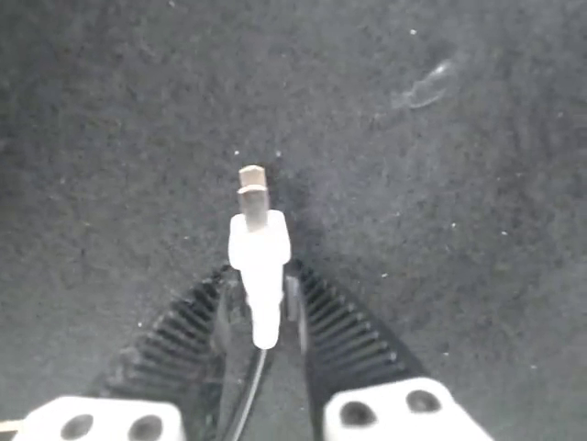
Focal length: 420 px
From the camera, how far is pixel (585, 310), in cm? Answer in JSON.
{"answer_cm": 12.9}
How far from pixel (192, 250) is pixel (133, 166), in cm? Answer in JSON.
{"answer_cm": 2.8}
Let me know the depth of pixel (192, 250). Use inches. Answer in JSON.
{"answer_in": 4.8}
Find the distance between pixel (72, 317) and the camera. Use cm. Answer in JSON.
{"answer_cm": 12.9}
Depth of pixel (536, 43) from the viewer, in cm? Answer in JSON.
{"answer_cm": 10.0}
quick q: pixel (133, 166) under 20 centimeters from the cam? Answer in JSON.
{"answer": true}
